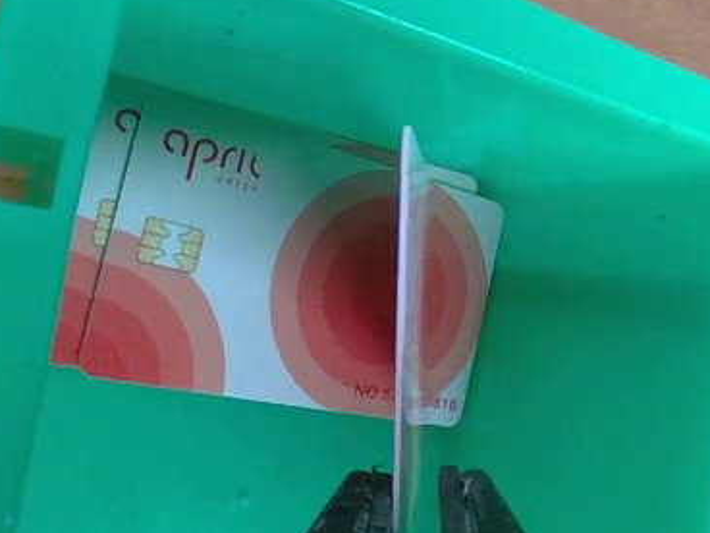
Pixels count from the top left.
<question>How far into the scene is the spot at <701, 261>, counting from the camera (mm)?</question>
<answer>127 mm</answer>
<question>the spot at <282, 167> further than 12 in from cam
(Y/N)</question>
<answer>N</answer>
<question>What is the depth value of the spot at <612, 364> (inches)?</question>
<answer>5.6 in</answer>
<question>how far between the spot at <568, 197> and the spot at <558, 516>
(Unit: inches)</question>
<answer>2.6 in</answer>
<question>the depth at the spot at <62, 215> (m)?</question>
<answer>0.073 m</answer>
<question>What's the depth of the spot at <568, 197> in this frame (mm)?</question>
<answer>160 mm</answer>
